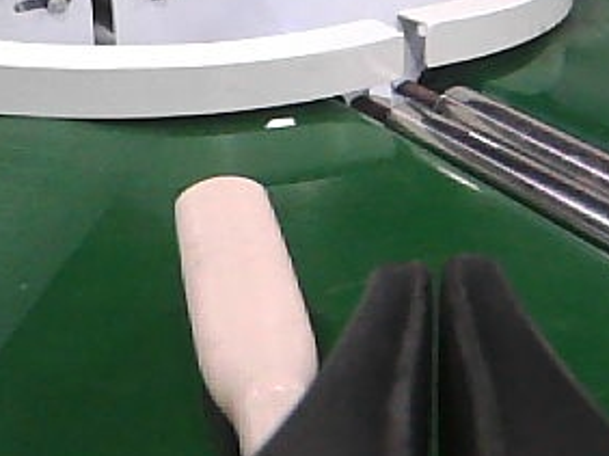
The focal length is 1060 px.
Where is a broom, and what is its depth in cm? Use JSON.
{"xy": [247, 301], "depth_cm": 35.9}
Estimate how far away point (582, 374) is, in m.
0.42
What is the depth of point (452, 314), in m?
0.11
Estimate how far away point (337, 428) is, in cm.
8.6
